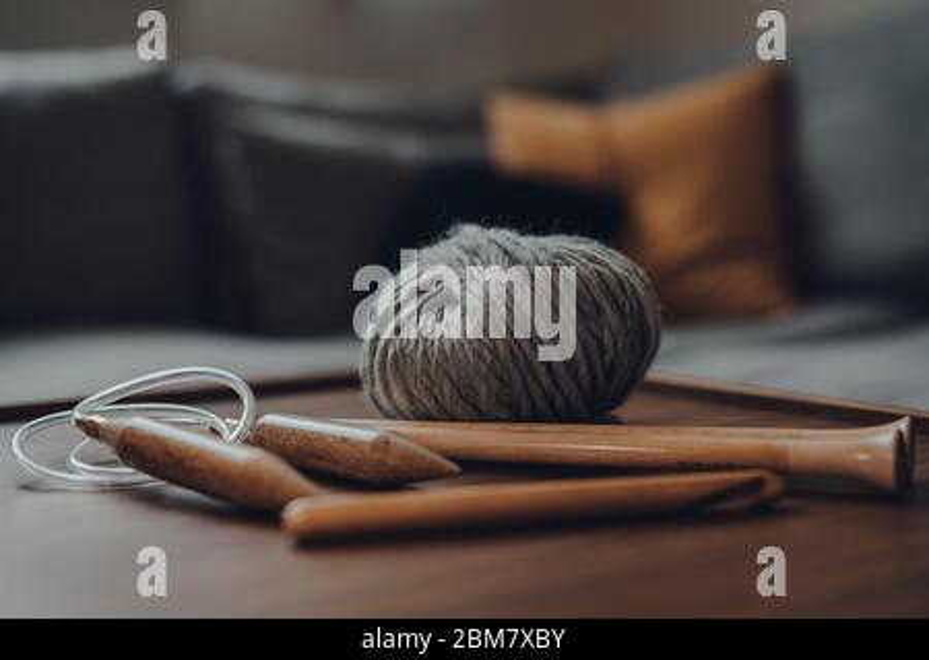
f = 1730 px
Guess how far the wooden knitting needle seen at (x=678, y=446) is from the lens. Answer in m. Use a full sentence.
The depth of the wooden knitting needle seen at (x=678, y=446) is 0.632 metres.

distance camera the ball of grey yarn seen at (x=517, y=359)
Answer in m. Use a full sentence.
Relative to the camera, the ball of grey yarn seen at (x=517, y=359) sits at a depth of 0.668 metres.

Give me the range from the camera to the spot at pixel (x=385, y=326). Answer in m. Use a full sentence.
The distance from the camera to the spot at pixel (x=385, y=326) is 0.688 metres.

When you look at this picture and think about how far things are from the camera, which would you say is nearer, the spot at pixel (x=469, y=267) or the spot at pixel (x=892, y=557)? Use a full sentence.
Of the spot at pixel (x=469, y=267) and the spot at pixel (x=892, y=557), the camera is closer to the spot at pixel (x=892, y=557).

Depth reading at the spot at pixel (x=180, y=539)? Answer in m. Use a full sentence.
The z-distance from the camera to the spot at pixel (x=180, y=539) is 0.598 metres.

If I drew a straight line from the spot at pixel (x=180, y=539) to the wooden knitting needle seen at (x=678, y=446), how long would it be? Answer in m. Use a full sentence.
Measured in 3D, the distance from the spot at pixel (x=180, y=539) to the wooden knitting needle seen at (x=678, y=446) is 0.182 metres.

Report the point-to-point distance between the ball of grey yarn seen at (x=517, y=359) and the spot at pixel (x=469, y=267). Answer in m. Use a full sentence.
From the ball of grey yarn seen at (x=517, y=359) to the spot at pixel (x=469, y=267) it is 0.042 metres.

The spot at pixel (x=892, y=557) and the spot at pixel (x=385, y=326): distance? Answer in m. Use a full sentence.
The spot at pixel (x=385, y=326) lies at a distance from the spot at pixel (x=892, y=557) of about 0.221 metres.

